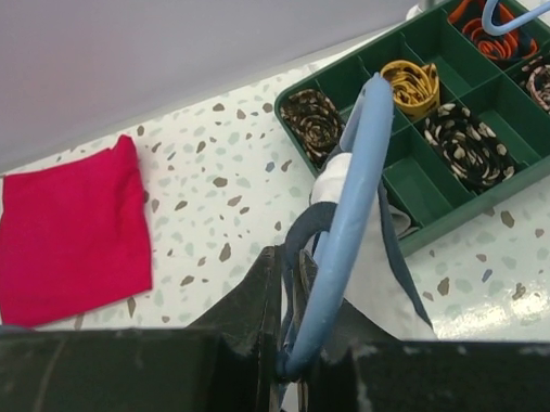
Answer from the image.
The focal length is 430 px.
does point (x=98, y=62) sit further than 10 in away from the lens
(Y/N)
Y
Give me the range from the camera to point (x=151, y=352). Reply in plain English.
Seen from the camera, point (x=151, y=352) lies at a depth of 1.3 in.
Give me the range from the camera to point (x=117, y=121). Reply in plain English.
The scene depth at point (x=117, y=121) is 27.1 in.
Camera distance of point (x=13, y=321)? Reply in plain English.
From the look of it, point (x=13, y=321) is 22.3 in from the camera.
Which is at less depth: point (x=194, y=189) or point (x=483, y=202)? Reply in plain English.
Of point (x=194, y=189) and point (x=483, y=202), the lower depth value goes to point (x=483, y=202).
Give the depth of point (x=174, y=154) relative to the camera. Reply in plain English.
The camera sees point (x=174, y=154) at a depth of 24.6 in.
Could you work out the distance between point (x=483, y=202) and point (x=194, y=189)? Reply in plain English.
A straight line from point (x=483, y=202) to point (x=194, y=189) would be 14.3 in long.
